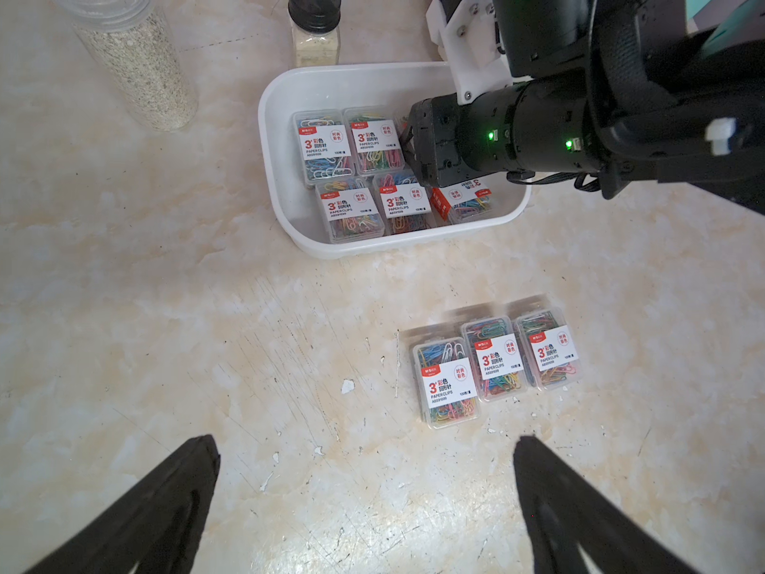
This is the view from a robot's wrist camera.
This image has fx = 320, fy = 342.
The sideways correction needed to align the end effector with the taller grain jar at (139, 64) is 167 mm left.
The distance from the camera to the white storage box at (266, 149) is 258 mm.
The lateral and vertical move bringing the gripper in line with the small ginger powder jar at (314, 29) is 34 mm left and 139 mm up.
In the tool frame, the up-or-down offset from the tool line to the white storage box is 57 mm up.
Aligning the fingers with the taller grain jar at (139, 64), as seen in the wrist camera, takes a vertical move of 114 mm up.
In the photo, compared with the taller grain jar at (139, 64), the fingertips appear lower.
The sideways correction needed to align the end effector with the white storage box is 73 mm left.
